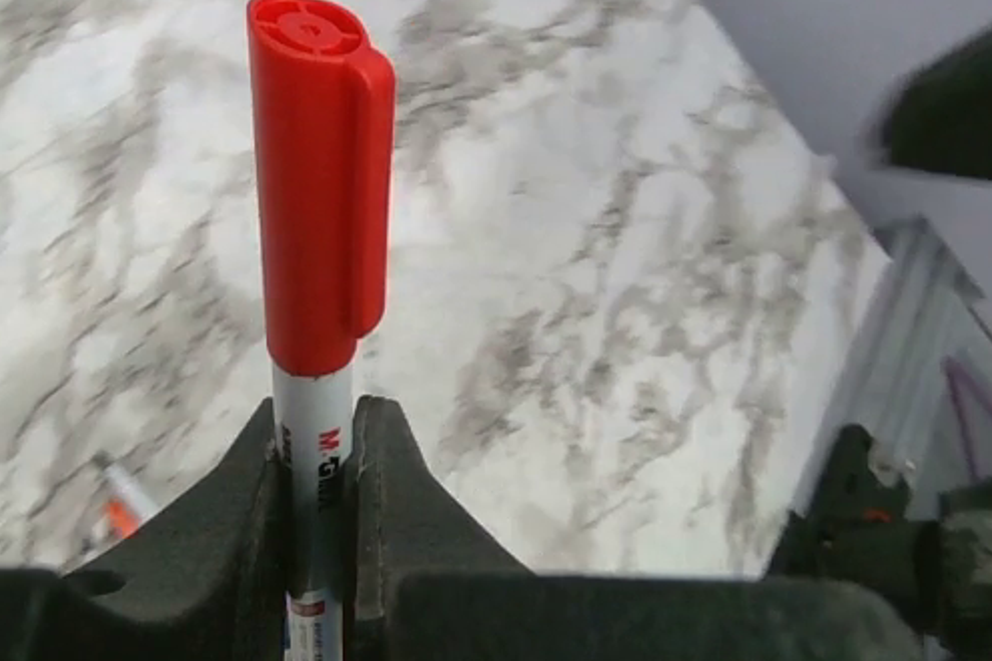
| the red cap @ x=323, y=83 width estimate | 0.5 inches. |
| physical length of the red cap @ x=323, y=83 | 1.6 inches. |
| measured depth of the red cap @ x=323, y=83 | 3.0 inches. |
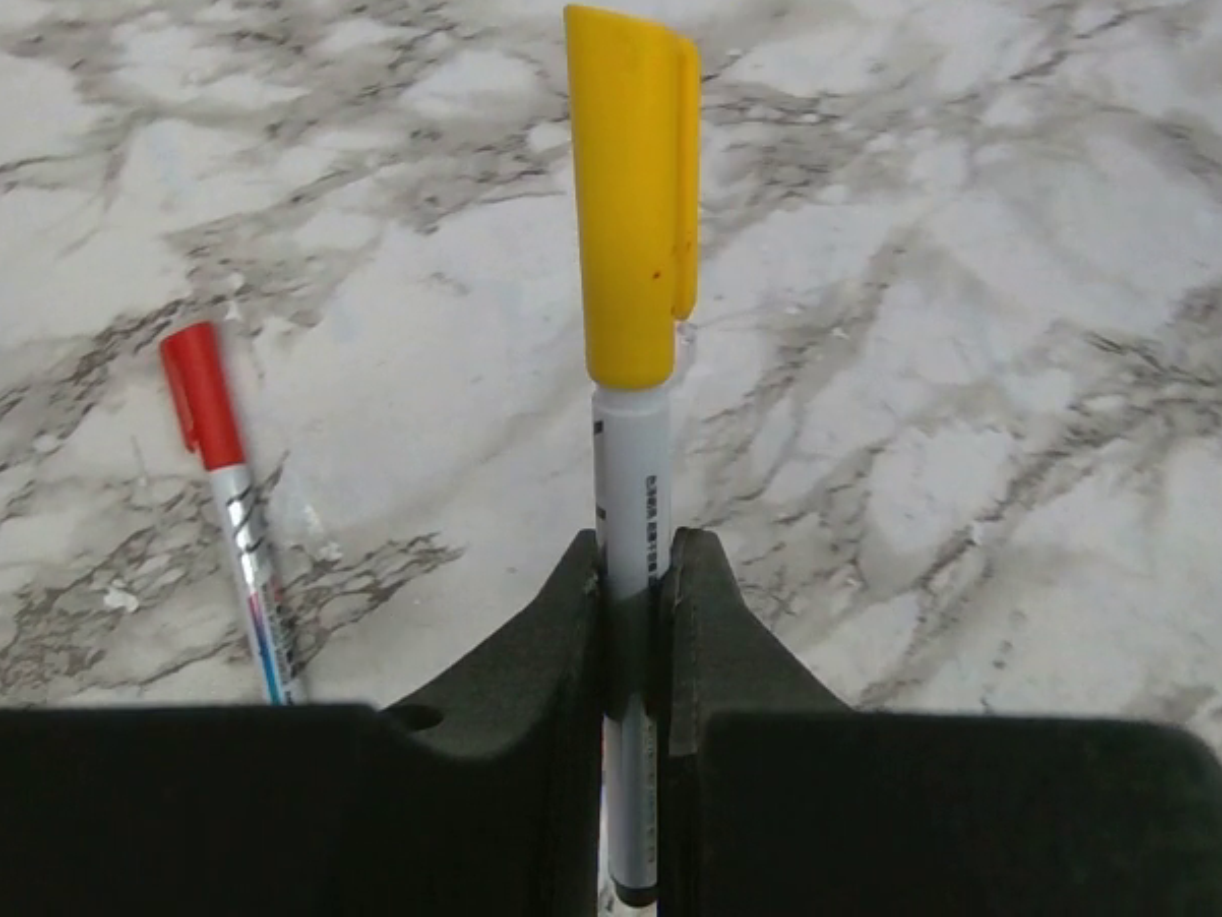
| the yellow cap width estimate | 0.5 inches. |
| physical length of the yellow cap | 1.6 inches. |
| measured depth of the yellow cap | 3.5 inches. |
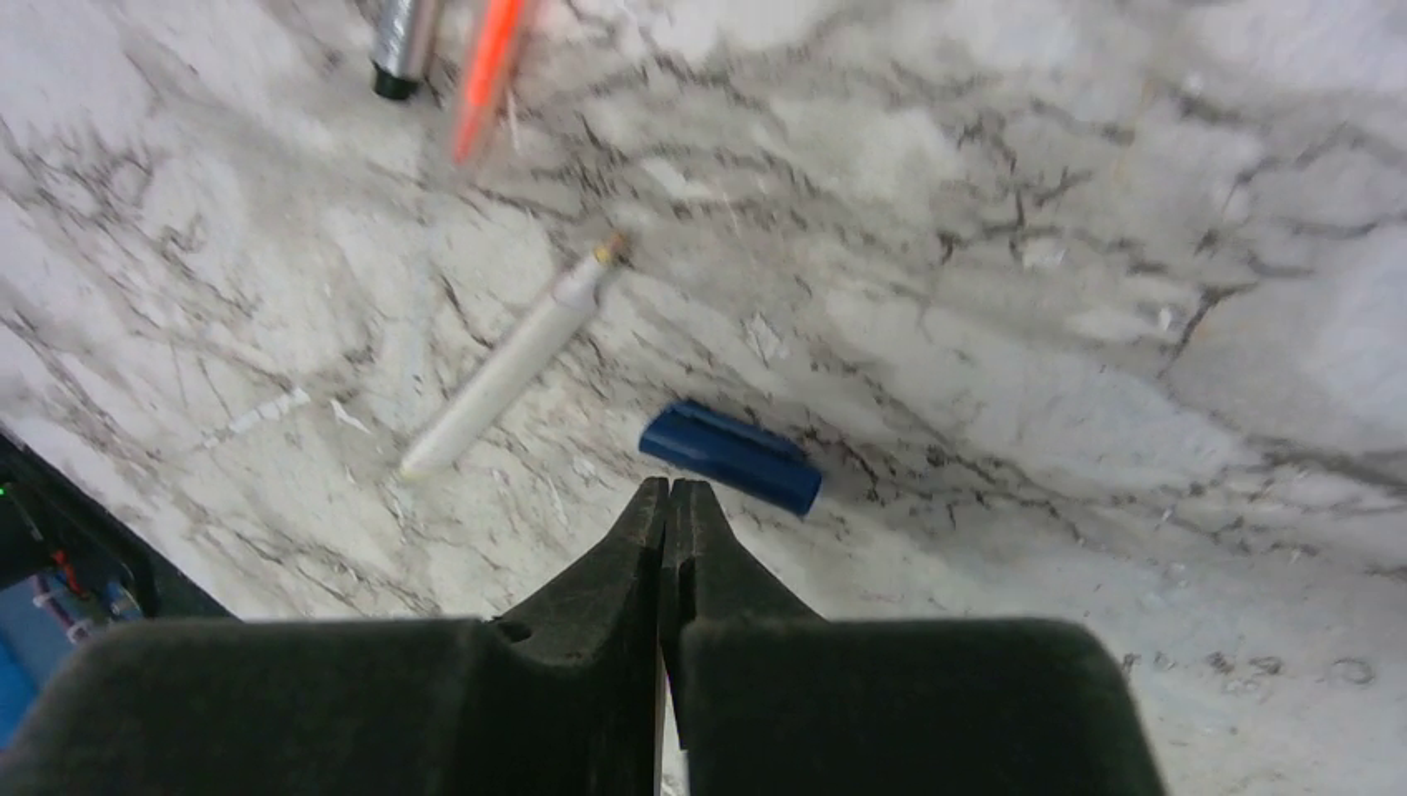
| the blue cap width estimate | 0.6 inches. |
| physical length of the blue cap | 1.6 inches. |
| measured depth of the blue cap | 6.4 inches. |
